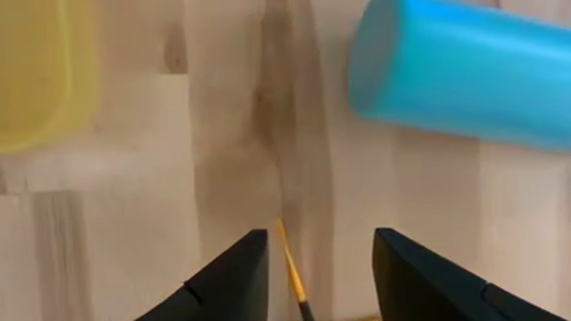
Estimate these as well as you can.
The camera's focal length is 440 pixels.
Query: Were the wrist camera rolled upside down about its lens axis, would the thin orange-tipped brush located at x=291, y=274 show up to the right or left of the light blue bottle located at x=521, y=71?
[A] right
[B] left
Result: A
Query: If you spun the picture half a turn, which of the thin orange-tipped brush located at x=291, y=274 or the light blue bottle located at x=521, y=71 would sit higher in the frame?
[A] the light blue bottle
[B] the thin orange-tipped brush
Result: B
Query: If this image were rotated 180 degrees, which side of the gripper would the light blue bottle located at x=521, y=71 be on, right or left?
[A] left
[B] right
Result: A
